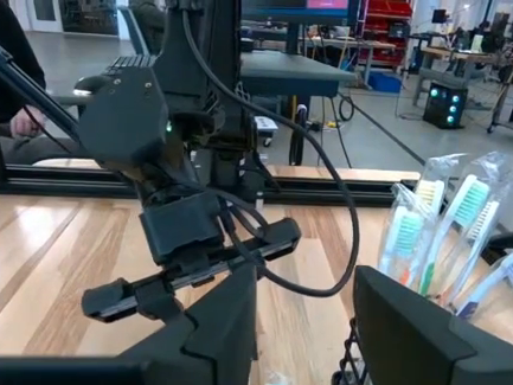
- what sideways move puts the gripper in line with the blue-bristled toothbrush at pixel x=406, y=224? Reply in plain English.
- The arm's lateral step to align the jaws with the blue-bristled toothbrush at pixel x=406, y=224 is 2.5 inches to the right.
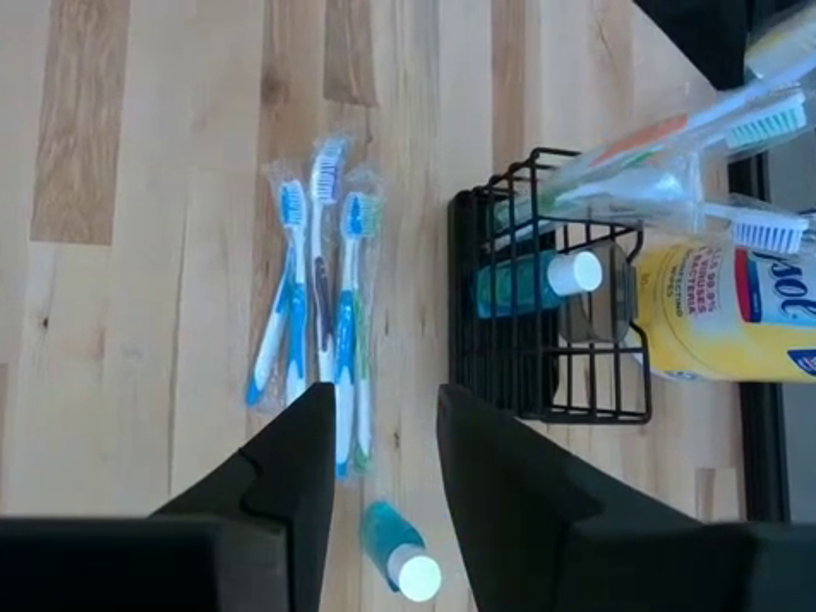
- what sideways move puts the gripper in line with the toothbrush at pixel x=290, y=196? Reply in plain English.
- The arm's lateral step to align the jaws with the toothbrush at pixel x=290, y=196 is 1.5 inches to the left.
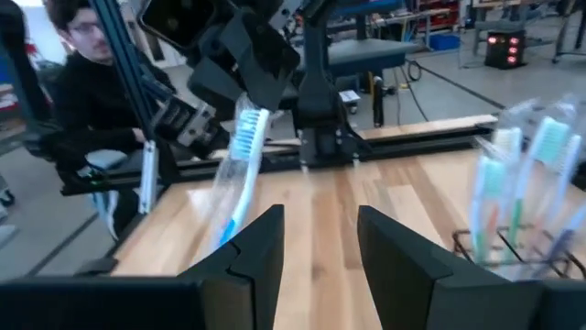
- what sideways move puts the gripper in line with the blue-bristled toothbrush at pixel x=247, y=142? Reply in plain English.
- The arm's lateral step to align the jaws with the blue-bristled toothbrush at pixel x=247, y=142 is 1.4 inches to the left.
